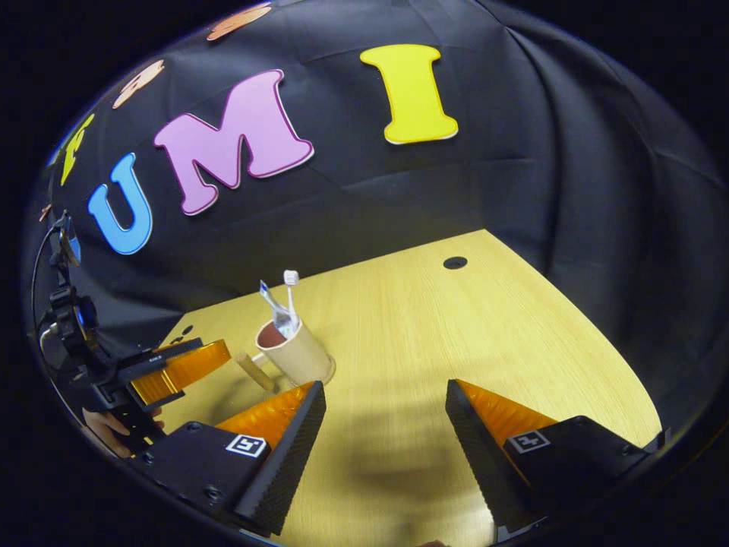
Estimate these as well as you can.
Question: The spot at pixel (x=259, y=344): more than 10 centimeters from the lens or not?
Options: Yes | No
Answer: Yes

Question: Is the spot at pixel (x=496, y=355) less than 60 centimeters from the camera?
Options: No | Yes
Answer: Yes

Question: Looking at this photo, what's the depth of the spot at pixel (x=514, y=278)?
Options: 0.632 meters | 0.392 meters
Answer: 0.392 meters

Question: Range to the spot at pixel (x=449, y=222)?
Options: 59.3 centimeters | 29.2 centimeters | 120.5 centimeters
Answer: 59.3 centimeters

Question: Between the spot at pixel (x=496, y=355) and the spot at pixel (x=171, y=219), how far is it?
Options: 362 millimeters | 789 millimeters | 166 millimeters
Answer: 789 millimeters

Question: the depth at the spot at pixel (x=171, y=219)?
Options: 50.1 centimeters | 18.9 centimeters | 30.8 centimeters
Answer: 50.1 centimeters

